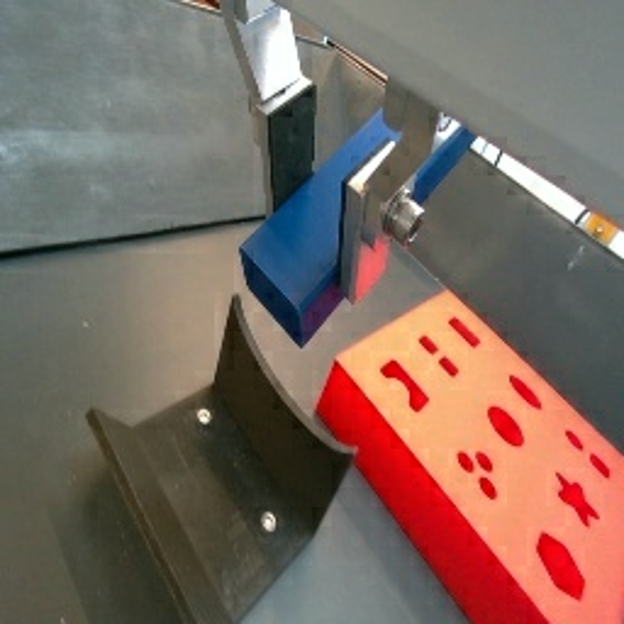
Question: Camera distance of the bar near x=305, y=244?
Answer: 13.7 centimeters

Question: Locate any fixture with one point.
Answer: x=220, y=488

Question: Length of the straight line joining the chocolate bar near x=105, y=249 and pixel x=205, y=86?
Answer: No chocolate bar in view, so I can't say.

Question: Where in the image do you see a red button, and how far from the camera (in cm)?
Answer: I don't see a red button.

